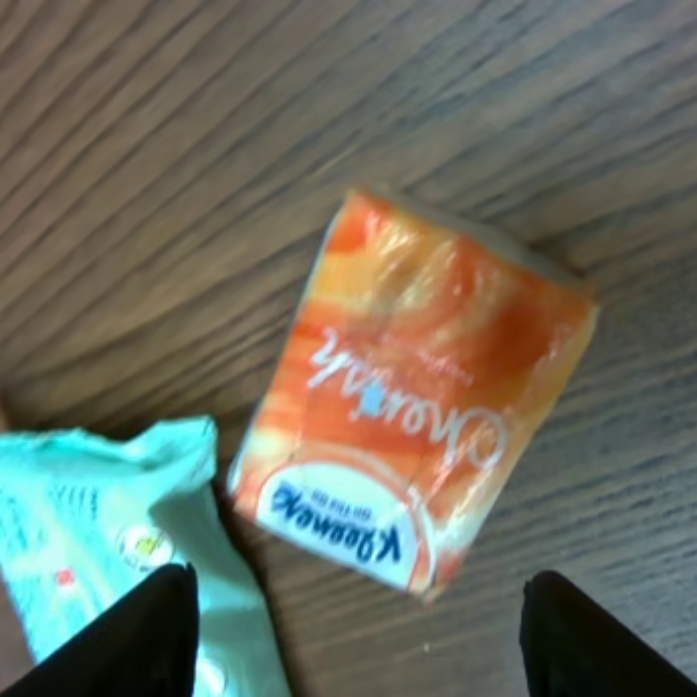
If one person said the teal pack is left of the orange packet located at column 441, row 330 and another said the orange packet located at column 441, row 330 is left of the teal pack, which claim would be right, the first claim or the second claim?
=> The first claim.
To crop away whatever lies beyond the orange packet located at column 441, row 330, on the side opposite the teal pack, which edge of the image would you trim, right or left?
=> Right.
Suppose the gripper picks items starting from the bottom of the frame and working up. Which of the teal pack or the orange packet located at column 441, row 330 does it pick second?
=> The orange packet.
